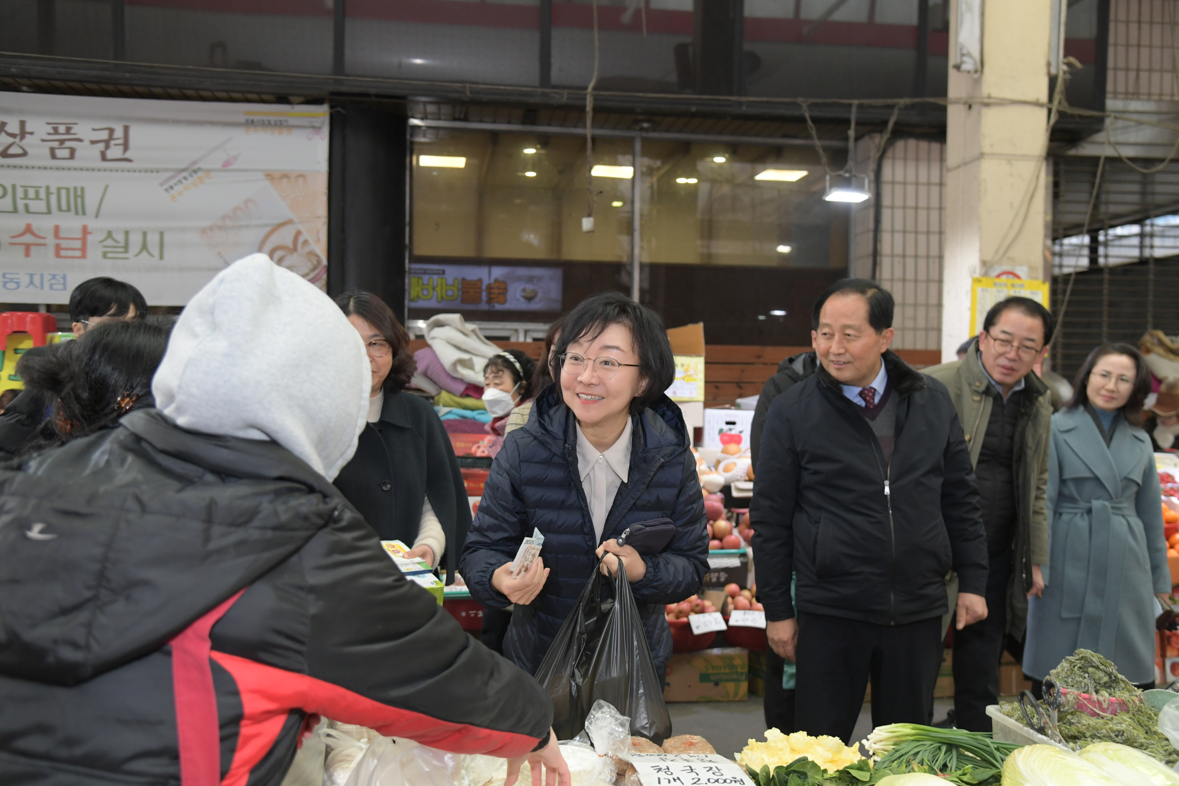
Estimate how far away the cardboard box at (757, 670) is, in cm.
436.3
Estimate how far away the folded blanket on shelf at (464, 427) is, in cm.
535.9
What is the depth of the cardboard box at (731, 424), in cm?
523.4
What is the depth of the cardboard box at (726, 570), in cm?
452.7
